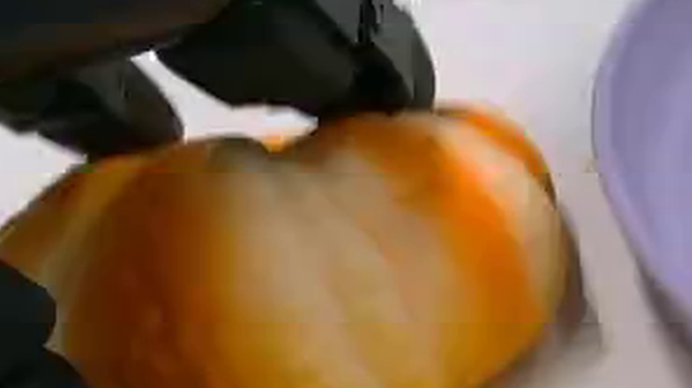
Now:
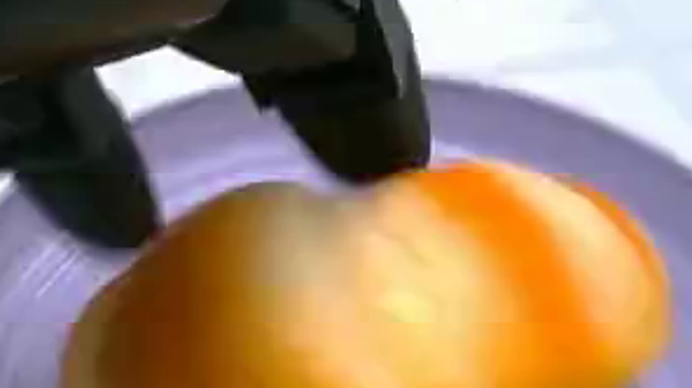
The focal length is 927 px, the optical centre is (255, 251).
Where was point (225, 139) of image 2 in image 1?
out of view
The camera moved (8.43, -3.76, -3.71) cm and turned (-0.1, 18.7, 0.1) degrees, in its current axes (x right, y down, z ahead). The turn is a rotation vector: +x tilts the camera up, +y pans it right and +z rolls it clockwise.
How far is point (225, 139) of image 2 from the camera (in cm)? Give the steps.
In image 1: out of view, so can't triangulate
Estimated depth ≈ 25.7 cm
